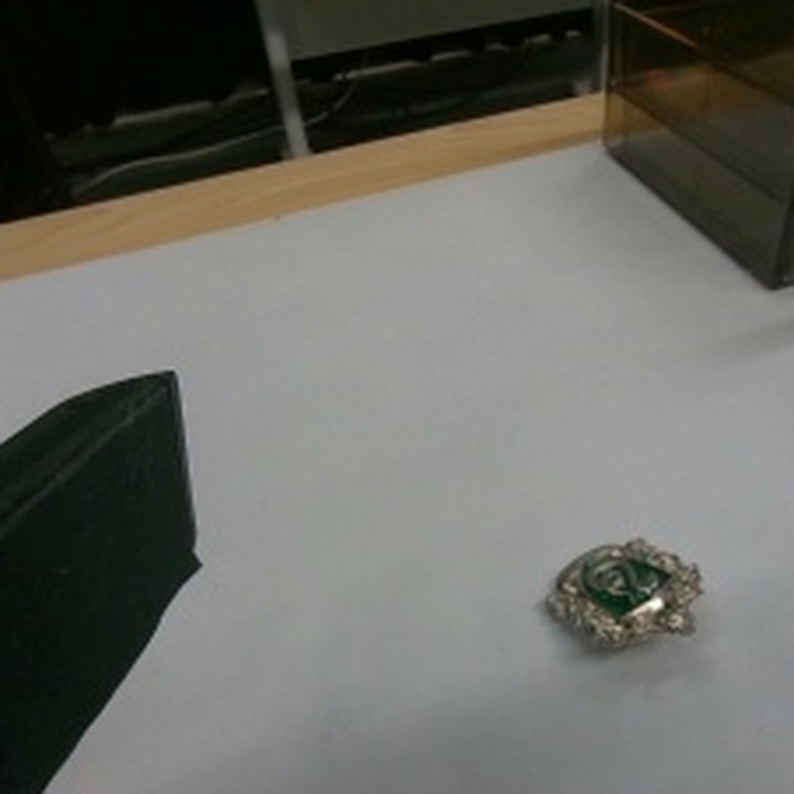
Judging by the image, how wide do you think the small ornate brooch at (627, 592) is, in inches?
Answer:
1.4 in.
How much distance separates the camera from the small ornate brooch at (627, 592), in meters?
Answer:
0.188 m.
